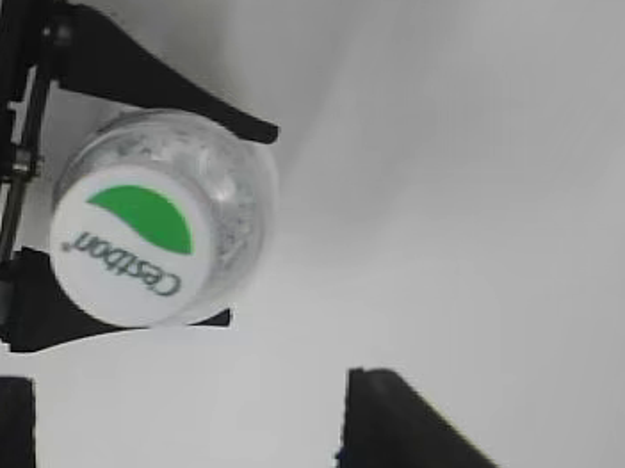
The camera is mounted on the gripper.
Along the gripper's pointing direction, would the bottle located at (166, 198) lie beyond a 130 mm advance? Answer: Nope
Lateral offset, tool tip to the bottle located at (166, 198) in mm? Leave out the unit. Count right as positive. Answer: -4
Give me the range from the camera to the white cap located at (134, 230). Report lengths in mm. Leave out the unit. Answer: 162
